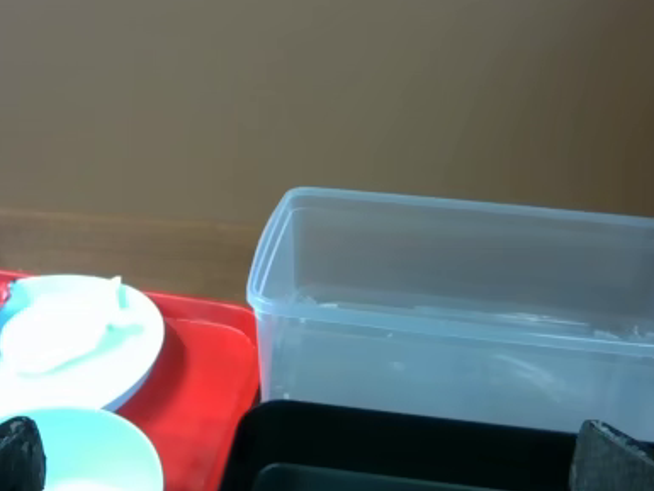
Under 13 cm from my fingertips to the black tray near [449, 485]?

no

